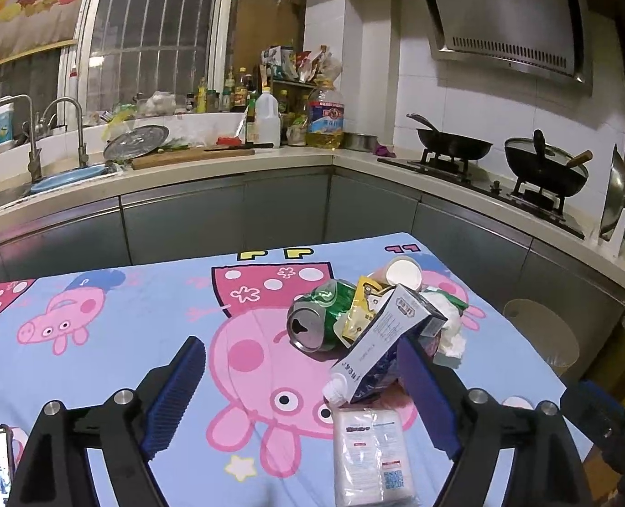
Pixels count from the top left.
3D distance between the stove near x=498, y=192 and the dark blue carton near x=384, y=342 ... 76.6cm
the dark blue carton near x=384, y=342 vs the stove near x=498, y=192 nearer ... the dark blue carton
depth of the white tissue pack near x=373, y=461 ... 17.9cm
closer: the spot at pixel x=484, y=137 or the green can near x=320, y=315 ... the green can near x=320, y=315
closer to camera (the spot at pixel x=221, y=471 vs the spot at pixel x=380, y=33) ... the spot at pixel x=221, y=471
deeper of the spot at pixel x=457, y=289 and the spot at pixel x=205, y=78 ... the spot at pixel x=205, y=78
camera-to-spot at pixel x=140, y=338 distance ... 30.0cm
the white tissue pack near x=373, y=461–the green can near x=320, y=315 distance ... 16.5cm
